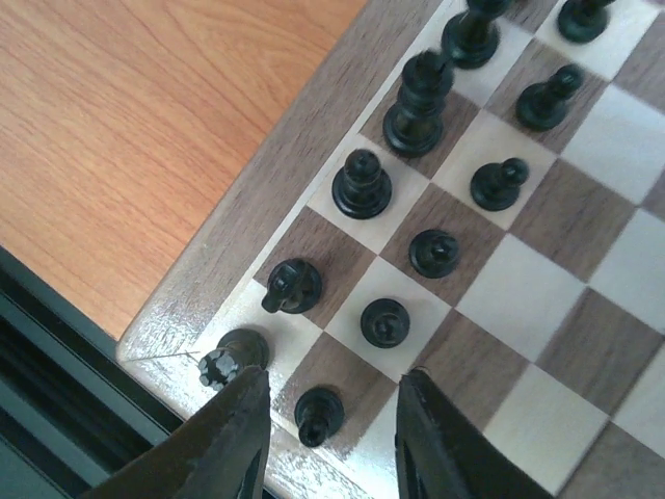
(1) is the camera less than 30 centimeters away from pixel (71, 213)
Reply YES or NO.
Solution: YES
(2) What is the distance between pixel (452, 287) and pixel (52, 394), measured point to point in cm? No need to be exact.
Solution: 18
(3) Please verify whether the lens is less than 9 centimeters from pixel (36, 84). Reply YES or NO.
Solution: NO
